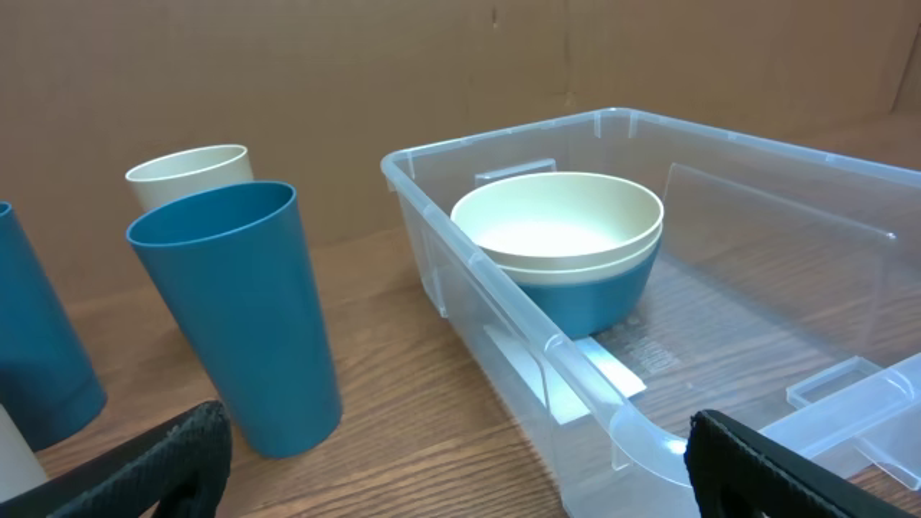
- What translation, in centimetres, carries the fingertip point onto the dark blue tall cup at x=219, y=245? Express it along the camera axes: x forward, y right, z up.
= [13.4, -11.9, 4.1]
